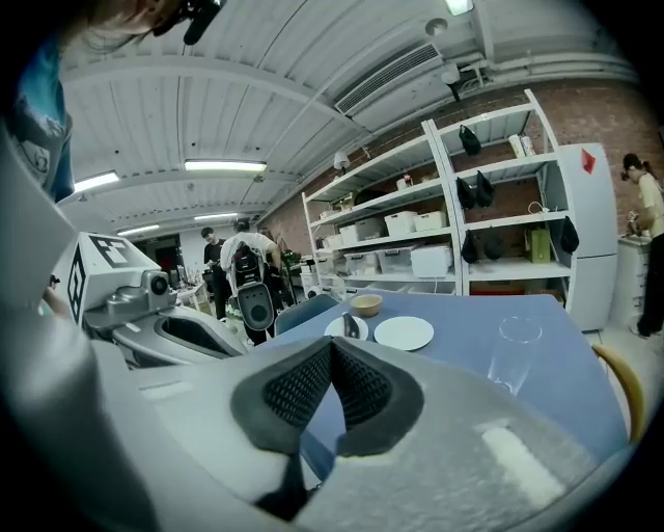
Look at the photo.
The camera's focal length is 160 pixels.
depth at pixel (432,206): 167 cm.
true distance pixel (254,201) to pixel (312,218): 228 cm.
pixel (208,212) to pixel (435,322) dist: 505 cm.
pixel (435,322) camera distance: 38 cm.
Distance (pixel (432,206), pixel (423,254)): 86 cm.
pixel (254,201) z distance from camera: 425 cm.
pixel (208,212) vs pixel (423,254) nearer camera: Pixel (423,254).
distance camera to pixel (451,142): 106 cm.
